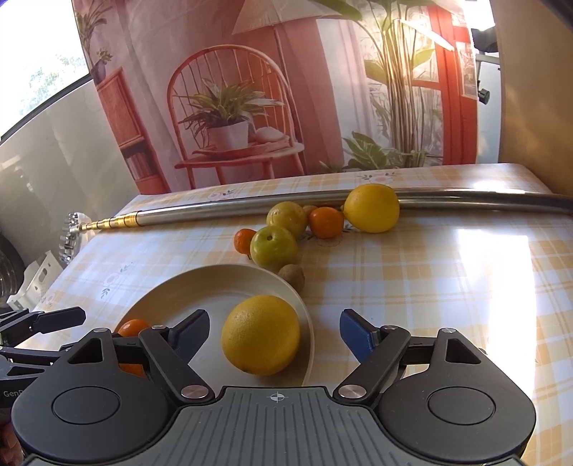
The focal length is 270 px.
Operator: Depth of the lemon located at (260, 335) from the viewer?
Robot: about 16.5 cm
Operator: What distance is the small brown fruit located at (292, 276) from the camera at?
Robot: about 24.2 cm
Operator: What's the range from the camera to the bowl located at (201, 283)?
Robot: about 27.0 cm
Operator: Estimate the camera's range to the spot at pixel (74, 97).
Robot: about 83.7 cm
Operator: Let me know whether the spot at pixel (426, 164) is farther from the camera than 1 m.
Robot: nope
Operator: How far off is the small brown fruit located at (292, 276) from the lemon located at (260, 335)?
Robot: about 8.6 cm
